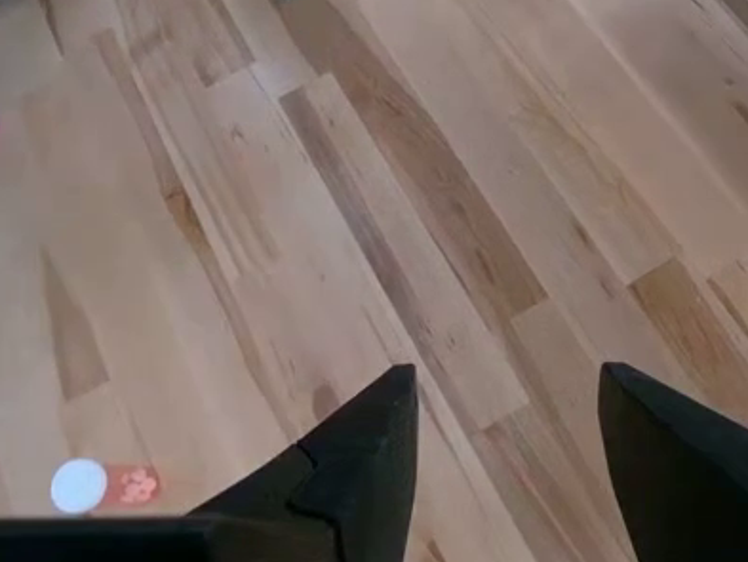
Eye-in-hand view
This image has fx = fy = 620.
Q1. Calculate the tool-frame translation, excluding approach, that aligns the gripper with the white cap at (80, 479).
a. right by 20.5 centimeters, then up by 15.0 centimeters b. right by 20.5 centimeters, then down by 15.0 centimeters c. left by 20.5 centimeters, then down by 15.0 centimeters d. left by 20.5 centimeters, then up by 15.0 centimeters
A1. c.

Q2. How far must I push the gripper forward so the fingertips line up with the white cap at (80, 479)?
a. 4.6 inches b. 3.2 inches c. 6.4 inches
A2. c.

